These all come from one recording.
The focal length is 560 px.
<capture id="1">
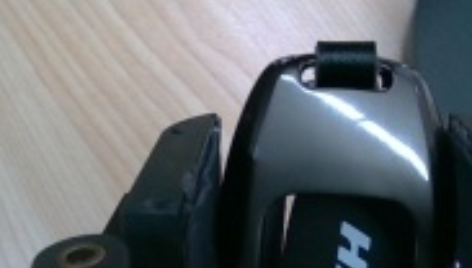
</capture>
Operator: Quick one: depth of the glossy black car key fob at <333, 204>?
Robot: 8.3 centimetres
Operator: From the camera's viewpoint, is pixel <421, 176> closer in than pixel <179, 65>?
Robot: Yes
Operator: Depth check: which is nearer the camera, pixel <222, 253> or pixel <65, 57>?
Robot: Pixel <222, 253>
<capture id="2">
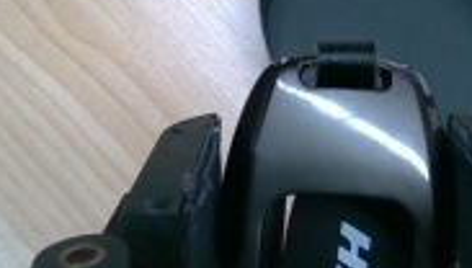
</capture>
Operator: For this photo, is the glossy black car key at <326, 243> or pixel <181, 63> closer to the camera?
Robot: The glossy black car key at <326, 243>
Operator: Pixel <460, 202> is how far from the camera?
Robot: 8.5 centimetres
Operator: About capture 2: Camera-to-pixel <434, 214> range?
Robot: 8.2 centimetres
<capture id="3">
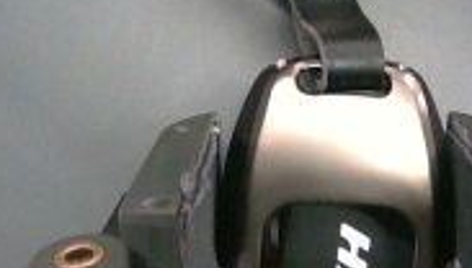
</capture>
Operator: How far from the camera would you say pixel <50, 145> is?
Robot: 12.2 centimetres
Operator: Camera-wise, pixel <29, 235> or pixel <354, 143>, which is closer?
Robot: Pixel <354, 143>
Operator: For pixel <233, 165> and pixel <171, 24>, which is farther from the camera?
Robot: Pixel <171, 24>
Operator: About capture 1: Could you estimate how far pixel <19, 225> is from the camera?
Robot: 24.0 centimetres
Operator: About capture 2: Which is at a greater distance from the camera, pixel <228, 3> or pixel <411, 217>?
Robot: Pixel <228, 3>
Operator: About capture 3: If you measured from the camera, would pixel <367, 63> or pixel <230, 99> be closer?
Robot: Pixel <367, 63>
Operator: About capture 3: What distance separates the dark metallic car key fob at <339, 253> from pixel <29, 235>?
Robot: 6.9 centimetres
